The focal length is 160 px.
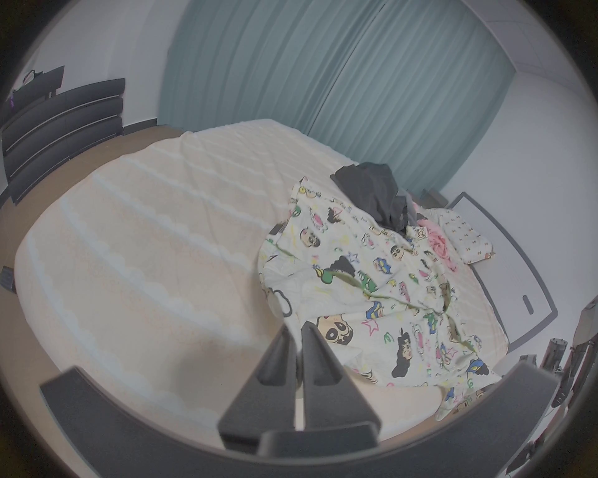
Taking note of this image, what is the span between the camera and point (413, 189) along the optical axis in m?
1.63

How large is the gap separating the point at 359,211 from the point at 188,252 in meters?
0.40

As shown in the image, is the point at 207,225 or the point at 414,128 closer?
the point at 207,225

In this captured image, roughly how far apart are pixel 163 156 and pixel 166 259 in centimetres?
26.6

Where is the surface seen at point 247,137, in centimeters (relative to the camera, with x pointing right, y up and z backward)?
(-19.0, 38.0, -52.8)

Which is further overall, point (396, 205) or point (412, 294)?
point (396, 205)

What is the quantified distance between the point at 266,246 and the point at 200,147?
0.34 m

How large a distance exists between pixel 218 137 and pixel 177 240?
439mm

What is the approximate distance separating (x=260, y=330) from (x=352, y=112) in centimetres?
167.2

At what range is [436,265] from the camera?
1.311 feet

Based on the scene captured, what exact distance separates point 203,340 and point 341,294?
156 millimetres

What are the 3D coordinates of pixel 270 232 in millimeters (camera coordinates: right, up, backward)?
(-40, 9, -230)

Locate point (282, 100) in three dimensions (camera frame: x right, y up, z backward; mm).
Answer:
(-141, 1220, -1155)

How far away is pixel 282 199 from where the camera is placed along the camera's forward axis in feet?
1.03

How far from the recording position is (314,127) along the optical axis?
4.246ft

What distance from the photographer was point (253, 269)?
183 mm

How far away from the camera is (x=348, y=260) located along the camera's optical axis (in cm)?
24.6

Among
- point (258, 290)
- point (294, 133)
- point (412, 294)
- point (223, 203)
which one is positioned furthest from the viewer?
point (294, 133)

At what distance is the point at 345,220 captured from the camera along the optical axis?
351 millimetres

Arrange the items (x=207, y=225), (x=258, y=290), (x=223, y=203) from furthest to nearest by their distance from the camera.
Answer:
(x=223, y=203) > (x=207, y=225) > (x=258, y=290)

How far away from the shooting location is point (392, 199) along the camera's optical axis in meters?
0.44

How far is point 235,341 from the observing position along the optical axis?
122 millimetres

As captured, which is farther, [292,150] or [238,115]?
[238,115]
